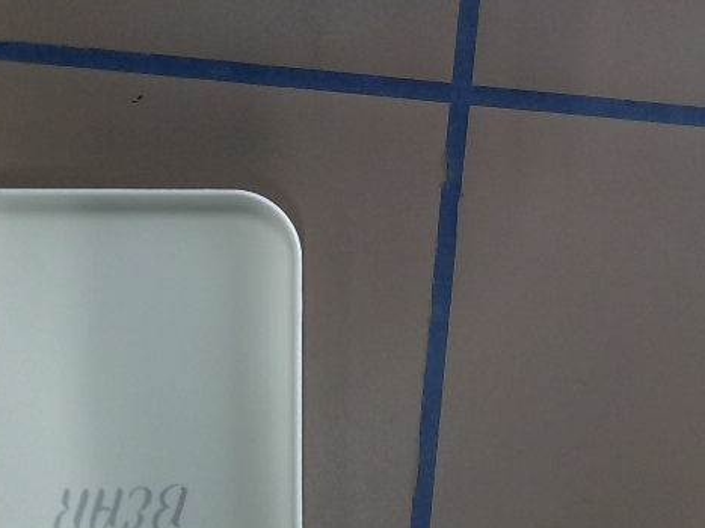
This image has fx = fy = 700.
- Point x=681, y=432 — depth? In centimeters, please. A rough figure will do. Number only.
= 36
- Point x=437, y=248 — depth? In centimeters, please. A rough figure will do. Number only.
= 35
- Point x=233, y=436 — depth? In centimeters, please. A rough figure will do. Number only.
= 36
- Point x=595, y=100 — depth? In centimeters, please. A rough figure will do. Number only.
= 34
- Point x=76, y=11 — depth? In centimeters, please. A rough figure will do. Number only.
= 34
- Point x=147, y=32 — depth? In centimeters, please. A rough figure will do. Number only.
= 34
